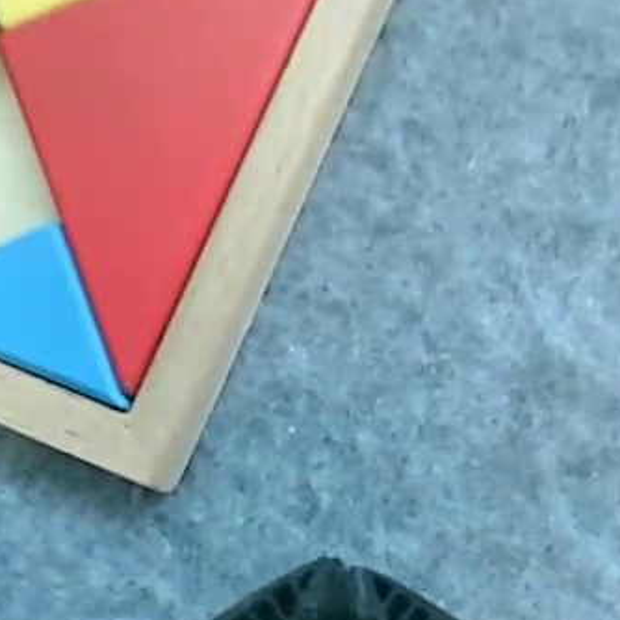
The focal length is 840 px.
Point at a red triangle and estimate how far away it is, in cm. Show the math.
Position in the image: (143, 82)
Edge pixels: (17, 91), (230, 188)
Size in pixels = sqrt((230 - 17)^2 + (188 - 91)^2) = 234 px
Actual size ≈ 4.0 cm
Distance = focal length * actual size / size in pixels = 840 * 4.0 / 234 = 14.4 cm
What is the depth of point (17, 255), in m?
0.14
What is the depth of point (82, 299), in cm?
13.5
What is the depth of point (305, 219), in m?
0.15
